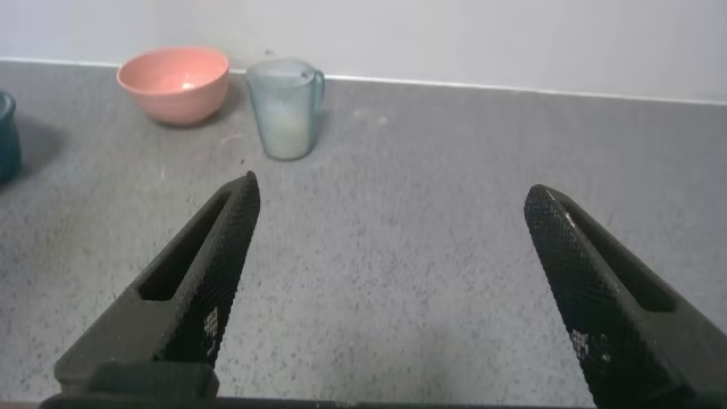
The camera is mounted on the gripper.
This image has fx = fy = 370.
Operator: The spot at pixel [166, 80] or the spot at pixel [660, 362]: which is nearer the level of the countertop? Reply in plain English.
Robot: The spot at pixel [166, 80] is lower.
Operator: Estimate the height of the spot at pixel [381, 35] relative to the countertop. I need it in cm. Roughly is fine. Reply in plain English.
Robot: It's 8 centimeters up.
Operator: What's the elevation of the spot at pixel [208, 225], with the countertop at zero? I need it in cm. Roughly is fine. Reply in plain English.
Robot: It's 24 centimeters up.
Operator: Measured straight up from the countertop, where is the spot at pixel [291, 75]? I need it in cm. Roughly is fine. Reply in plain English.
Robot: It's 9 centimeters up.
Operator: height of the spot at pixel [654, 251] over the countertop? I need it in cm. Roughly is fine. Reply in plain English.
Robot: It's 0 centimeters up.
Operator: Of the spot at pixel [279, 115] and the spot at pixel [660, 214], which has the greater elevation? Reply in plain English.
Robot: The spot at pixel [279, 115] is higher.
